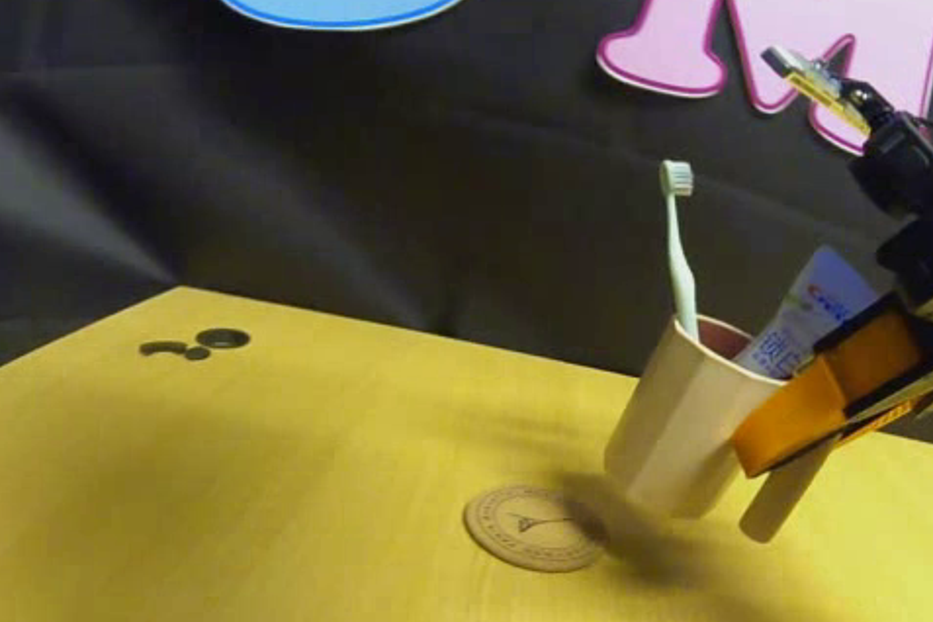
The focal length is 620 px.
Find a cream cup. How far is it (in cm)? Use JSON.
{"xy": [679, 423], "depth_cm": 31.7}
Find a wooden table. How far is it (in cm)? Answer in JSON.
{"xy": [130, 531], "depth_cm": 28.7}
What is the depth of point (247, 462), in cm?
38.0
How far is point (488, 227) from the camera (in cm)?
58.9
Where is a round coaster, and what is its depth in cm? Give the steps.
Location: (533, 527)
Opposite edges: (463, 510), (604, 545)
Size in the image = √((604 − 463)² + (545 − 510)²) = 145 px
Physical size ≈ 9.1 cm
Depth = focal length × physical size ÷ size in the image = 620 × 9.1 ÷ 145 = 38.9 cm
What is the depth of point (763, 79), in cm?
46.3
